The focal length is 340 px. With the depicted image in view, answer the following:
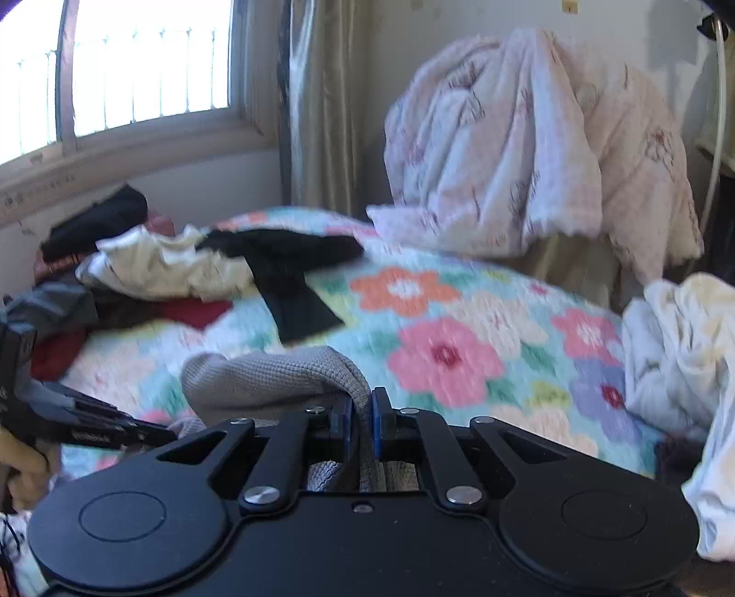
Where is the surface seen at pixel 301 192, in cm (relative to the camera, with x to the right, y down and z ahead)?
(-22.1, -46.3, 119.0)

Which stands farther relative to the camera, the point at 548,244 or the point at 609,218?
the point at 548,244

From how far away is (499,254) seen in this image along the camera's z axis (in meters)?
0.714

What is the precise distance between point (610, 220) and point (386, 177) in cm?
94.0

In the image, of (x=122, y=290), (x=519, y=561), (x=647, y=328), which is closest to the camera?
(x=519, y=561)

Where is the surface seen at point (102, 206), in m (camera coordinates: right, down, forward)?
(-0.707, -0.305, 0.700)

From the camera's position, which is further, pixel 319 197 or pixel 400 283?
pixel 319 197

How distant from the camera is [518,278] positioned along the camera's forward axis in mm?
642

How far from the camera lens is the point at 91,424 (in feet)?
0.625

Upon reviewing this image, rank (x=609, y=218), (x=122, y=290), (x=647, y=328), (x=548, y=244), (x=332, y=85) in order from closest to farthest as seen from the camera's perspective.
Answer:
(x=647, y=328) → (x=122, y=290) → (x=609, y=218) → (x=548, y=244) → (x=332, y=85)

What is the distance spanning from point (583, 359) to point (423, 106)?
0.790 m

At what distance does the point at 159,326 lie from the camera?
0.483m

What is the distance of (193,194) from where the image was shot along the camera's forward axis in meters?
1.073

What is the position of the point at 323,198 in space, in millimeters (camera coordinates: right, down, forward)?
(-141, -454, 1234)

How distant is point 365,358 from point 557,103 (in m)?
0.642

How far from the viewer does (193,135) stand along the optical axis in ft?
3.235

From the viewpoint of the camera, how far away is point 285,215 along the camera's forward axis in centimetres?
92.1

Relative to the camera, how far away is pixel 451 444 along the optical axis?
74 mm

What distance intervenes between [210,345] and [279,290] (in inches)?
6.32

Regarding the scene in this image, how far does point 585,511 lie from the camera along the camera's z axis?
4.6cm

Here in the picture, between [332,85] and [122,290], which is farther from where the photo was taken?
[332,85]

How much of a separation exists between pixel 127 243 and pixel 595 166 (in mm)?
885

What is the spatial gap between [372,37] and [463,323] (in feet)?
4.525
